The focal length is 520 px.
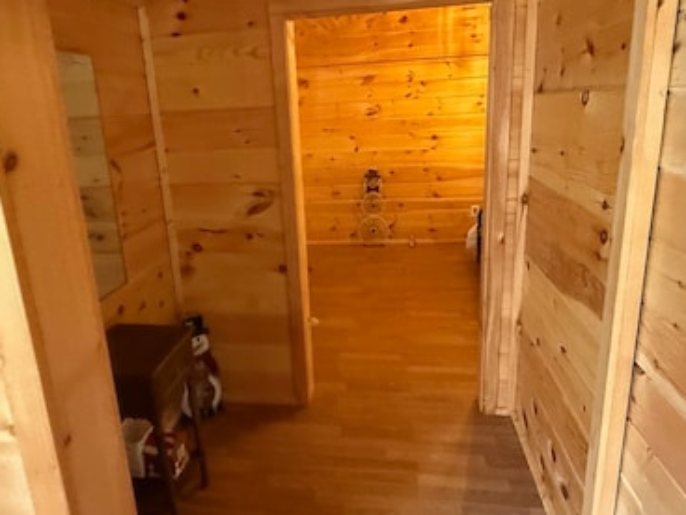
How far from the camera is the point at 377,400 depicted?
8.70 ft

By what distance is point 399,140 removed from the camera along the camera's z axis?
5.10 metres

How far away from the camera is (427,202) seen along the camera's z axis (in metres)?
5.26

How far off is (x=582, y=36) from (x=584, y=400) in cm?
104

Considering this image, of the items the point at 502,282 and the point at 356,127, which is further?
the point at 356,127

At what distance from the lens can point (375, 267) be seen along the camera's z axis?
4650 millimetres

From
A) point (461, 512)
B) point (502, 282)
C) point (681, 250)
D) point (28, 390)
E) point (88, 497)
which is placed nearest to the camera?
point (28, 390)

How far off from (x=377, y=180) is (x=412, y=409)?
3.04 m

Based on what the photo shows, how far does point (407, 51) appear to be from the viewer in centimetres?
477

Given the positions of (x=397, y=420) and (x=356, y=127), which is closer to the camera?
(x=397, y=420)

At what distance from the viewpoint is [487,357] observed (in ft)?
8.04

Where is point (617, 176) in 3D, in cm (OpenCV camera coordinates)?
(65, -20, 126)

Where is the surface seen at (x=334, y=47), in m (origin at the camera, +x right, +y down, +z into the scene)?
(-0.09, -2.00, 4.83)

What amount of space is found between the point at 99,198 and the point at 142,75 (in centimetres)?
61

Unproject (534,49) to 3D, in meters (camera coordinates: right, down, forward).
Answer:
(0.72, -0.79, 1.96)

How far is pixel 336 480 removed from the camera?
83.9 inches

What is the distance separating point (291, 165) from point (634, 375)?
149 centimetres

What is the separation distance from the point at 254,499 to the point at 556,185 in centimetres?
161

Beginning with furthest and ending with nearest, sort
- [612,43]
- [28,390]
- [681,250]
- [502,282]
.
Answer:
[502,282]
[612,43]
[681,250]
[28,390]

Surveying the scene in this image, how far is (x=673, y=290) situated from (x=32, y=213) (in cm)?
119

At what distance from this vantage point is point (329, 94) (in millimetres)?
5039

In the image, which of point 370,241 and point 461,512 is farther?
point 370,241

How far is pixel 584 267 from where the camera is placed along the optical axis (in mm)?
1526
